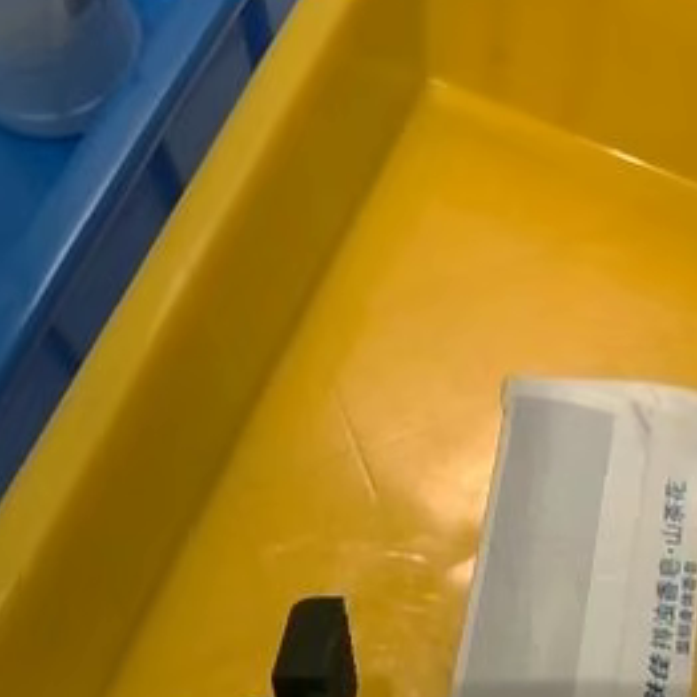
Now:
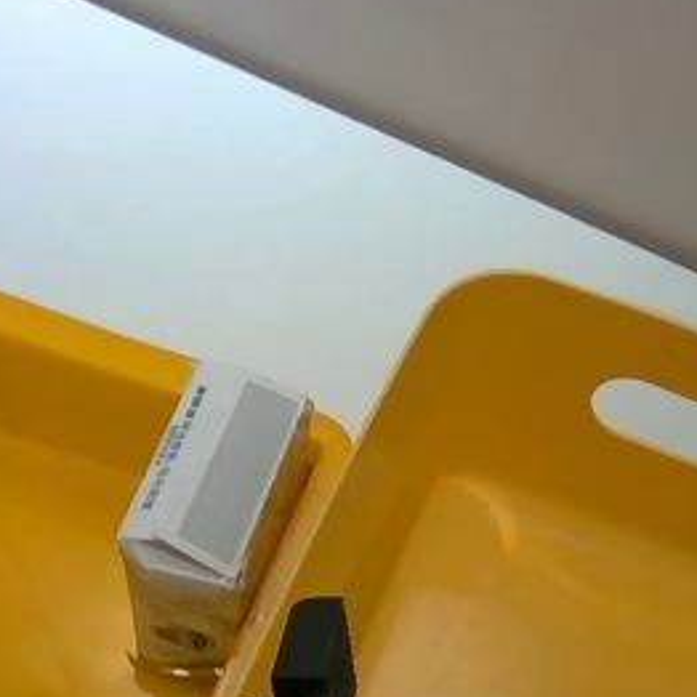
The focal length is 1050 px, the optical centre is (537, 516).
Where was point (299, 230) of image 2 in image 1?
out of view
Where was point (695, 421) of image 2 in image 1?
out of view
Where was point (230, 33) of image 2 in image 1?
out of view
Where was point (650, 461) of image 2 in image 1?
out of view
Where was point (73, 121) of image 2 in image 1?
out of view
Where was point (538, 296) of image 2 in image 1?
out of view
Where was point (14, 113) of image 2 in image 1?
out of view
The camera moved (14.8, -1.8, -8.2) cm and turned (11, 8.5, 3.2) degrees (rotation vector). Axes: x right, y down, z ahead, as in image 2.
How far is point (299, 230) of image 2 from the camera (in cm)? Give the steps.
Match in image 1: out of view, so can't triangulate
Estimated depth ≈ 44.3 cm
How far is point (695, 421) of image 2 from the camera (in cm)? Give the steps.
Match in image 1: out of view, so can't triangulate
Estimated depth ≈ 44.7 cm
